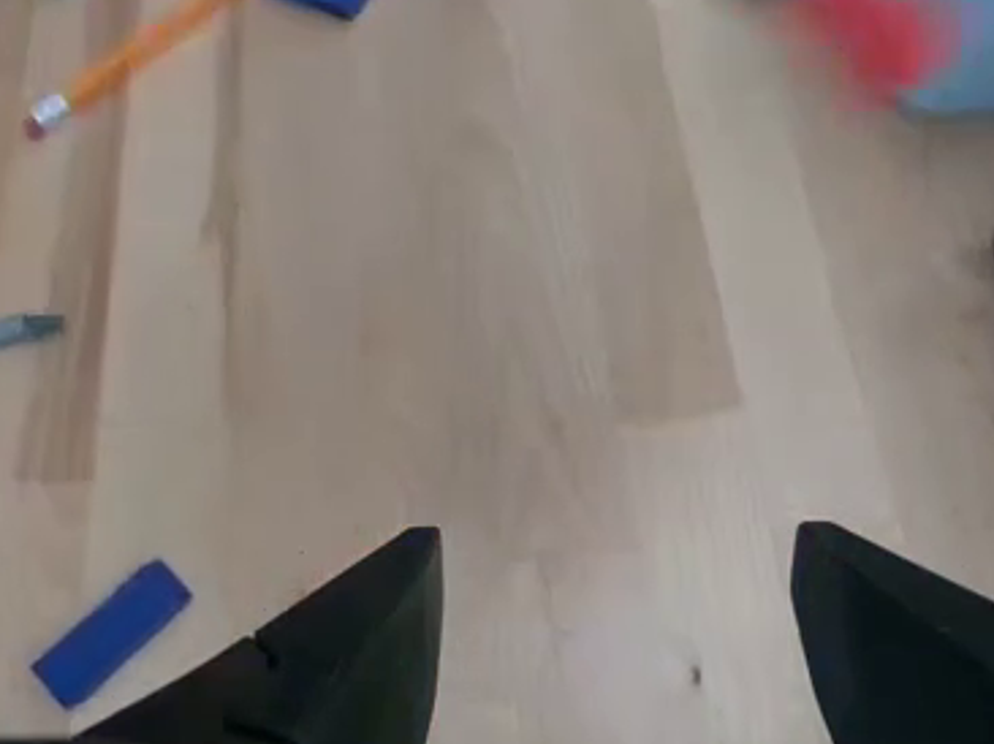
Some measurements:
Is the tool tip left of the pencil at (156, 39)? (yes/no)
No

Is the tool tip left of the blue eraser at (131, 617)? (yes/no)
No

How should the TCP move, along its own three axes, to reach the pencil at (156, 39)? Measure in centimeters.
17.6 cm left, 7.3 cm up, 32.1 cm forward

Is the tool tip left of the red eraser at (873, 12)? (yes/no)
Yes

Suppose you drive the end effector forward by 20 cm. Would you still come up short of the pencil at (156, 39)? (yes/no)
Yes

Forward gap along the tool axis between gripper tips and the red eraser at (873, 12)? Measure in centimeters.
~10.1 cm

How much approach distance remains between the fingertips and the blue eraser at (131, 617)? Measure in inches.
~5.8 in

